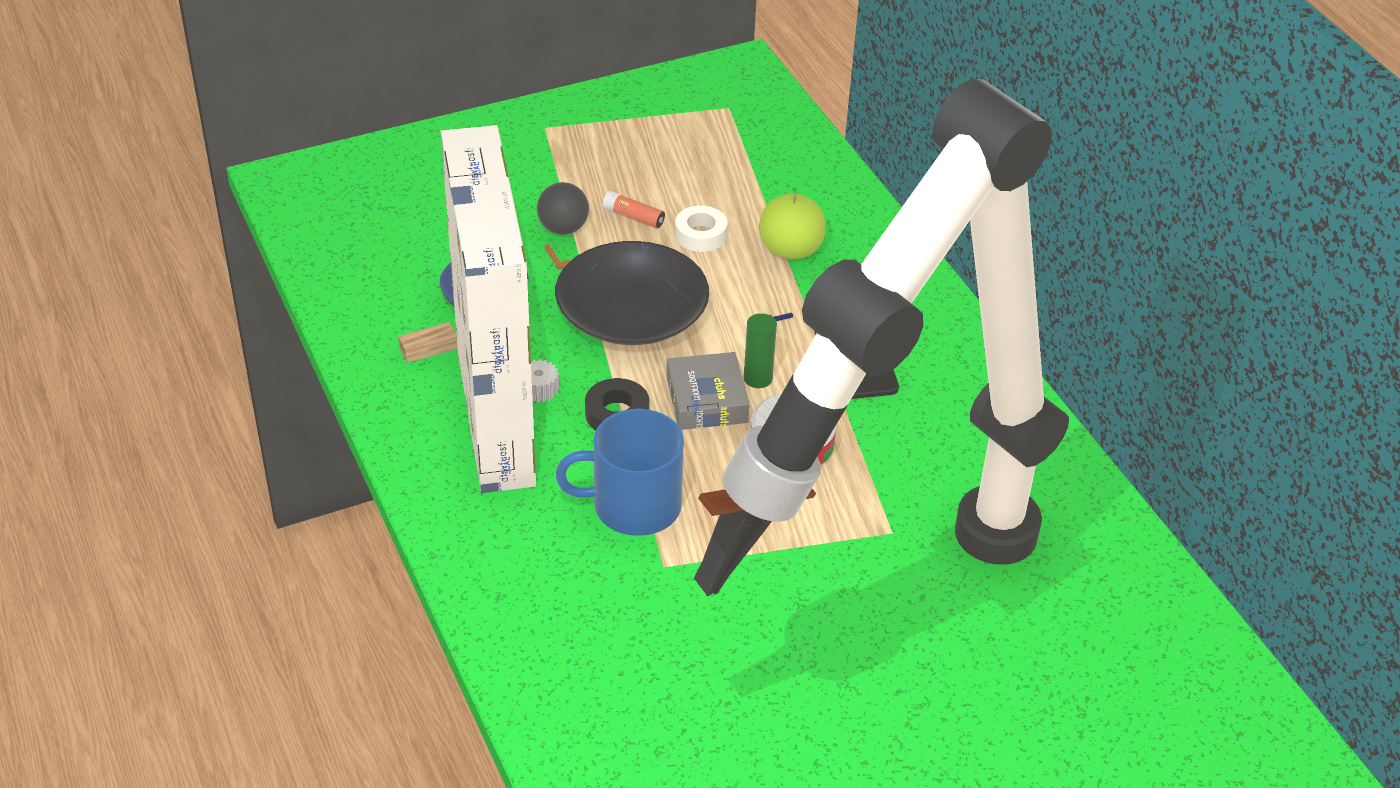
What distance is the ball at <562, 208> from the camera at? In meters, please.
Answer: 2.2
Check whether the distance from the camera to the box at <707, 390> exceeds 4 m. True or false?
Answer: false
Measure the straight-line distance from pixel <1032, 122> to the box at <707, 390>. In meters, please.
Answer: 0.6
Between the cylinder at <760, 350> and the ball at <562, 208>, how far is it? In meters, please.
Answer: 0.3
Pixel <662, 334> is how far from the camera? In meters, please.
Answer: 2.1
